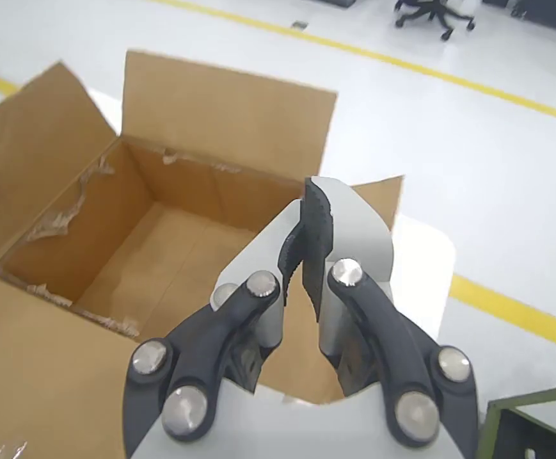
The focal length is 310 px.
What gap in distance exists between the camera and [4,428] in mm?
240

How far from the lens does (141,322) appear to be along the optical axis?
476mm

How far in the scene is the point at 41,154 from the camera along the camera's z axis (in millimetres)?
372

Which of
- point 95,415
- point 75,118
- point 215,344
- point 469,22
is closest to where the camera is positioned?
point 215,344

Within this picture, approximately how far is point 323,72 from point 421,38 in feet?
3.09

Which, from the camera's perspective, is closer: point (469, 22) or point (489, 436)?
point (489, 436)

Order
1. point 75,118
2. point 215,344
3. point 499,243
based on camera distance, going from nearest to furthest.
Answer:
1. point 215,344
2. point 75,118
3. point 499,243

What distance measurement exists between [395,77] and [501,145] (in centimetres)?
76.4

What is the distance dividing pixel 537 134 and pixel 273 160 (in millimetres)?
1882

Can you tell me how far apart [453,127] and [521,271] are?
85.2 cm

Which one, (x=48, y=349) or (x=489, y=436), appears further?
(x=489, y=436)

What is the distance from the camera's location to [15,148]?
1.147 ft

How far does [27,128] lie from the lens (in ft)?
1.17

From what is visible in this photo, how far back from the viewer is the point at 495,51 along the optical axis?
1.97 meters

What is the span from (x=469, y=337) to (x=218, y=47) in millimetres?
2167

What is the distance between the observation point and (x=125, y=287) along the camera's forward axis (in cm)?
50.5

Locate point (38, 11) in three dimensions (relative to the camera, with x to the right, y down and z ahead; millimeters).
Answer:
(-1925, -1725, 2347)

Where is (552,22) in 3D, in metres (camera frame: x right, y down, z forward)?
(2.339, -1.767, 2.143)

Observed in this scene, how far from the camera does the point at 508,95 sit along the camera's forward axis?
169.9 centimetres

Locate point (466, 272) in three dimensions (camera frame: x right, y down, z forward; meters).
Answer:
(0.717, 0.173, 1.127)

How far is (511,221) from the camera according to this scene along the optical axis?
1233mm

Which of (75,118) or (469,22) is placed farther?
(469,22)

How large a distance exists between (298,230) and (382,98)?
185.9 cm
